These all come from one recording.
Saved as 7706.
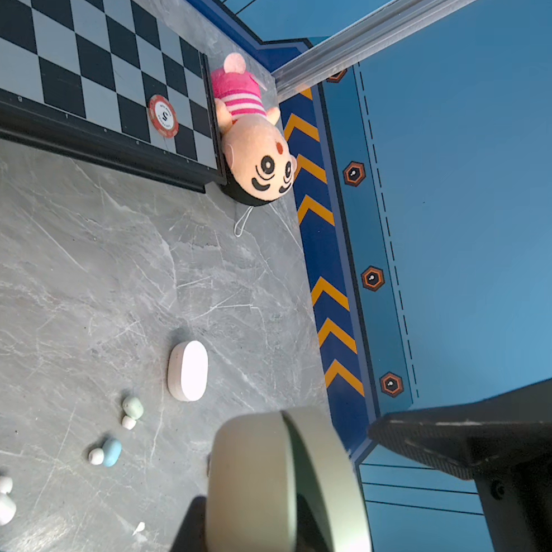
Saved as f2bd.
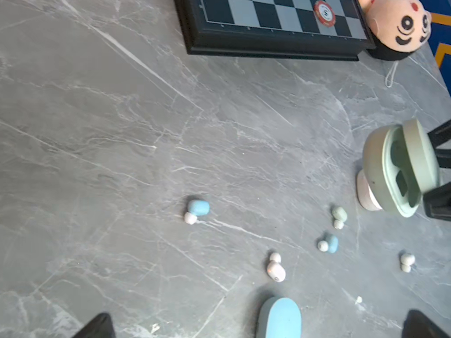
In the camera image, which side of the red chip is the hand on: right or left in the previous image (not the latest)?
Right
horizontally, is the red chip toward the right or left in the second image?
Right
